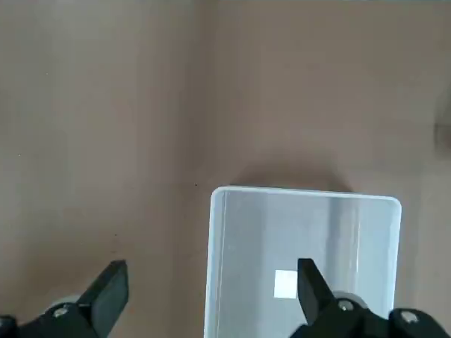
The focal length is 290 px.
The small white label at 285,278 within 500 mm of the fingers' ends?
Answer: Yes
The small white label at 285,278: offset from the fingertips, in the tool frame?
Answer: Right 95 mm; down 170 mm; forward 288 mm
